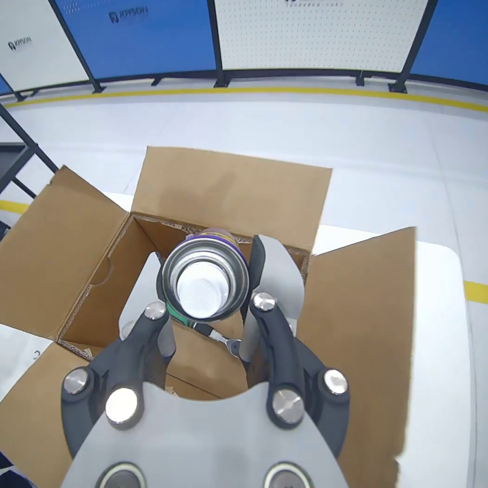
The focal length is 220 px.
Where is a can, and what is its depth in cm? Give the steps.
Location: (205, 277)
Edge pixels: (164, 294), (246, 261)
Span in pixels = sqrt((246 - 164)^2 + (294 - 261)^2) = 88 px
True span ≈ 4.1 cm
Depth = focal length * true span / span in pixels = 220 * 4.1 / 88 = 10.2 cm
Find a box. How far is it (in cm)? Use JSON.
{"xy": [59, 278], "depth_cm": 31.7}
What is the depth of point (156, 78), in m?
2.23
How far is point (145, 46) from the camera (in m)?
1.96
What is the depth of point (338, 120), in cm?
164.0
